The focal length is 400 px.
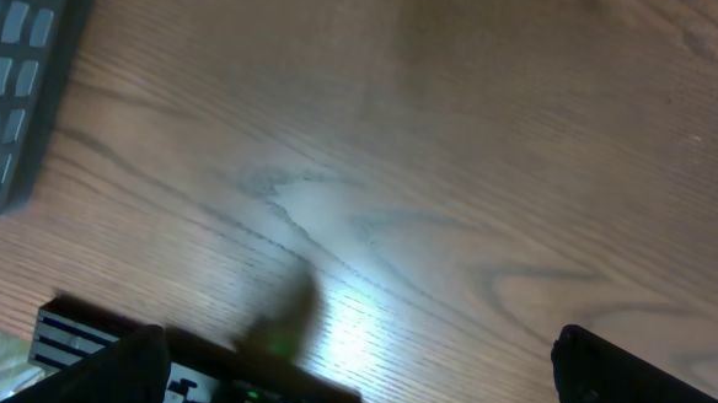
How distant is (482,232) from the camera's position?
0.332 m

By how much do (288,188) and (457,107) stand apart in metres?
0.151

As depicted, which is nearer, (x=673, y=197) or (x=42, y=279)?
(x=673, y=197)

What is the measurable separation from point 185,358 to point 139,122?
0.209 meters

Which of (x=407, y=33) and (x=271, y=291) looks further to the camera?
(x=271, y=291)

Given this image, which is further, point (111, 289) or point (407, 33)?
point (111, 289)

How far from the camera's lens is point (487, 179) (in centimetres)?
32.3

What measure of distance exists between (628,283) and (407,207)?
19.9cm

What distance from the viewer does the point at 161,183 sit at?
1.101 feet

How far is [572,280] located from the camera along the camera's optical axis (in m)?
0.337

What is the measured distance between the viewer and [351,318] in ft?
1.157

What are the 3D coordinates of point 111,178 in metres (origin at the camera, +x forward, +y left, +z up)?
(0.336, 0.211, 0.019)

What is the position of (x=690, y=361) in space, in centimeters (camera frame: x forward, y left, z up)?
(34.7, -29.2, -14.1)

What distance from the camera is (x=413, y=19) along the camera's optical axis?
0.302 metres

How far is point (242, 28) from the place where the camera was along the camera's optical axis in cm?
30.8

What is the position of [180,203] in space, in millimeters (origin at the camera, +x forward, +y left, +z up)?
(338, 152, -2)

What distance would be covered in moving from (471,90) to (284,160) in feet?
0.517

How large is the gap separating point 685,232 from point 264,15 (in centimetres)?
37.9

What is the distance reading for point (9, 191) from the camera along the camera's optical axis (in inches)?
13.38

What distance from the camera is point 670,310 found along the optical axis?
339mm

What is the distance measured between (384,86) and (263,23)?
104 mm
